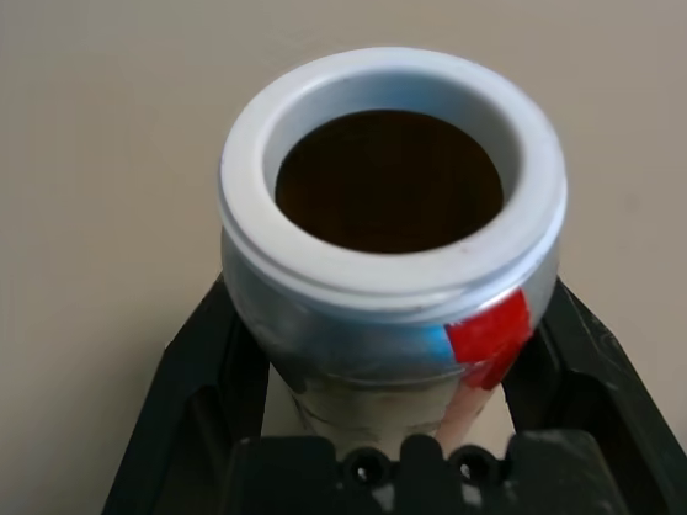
Not the pixel distance, the real one: how far is point x=156, y=349 from point x=470, y=330? (Unit: inches) A rough figure will do. Just the number. 6
How far from the camera would you say point x=473, y=509 is? (Unit: inches) A rough figure will do. Just the number. 2
What's the distance from my viewpoint to point x=562, y=413? (Unit: inches) A rough figure will do. Just the number. 3
distance camera point x=156, y=349
(Unit: inches) A rough figure will do. Just the number. 7
How distant is point x=473, y=509 from point x=432, y=267? (Unit: inches) A rough figure will do. Just the number. 1
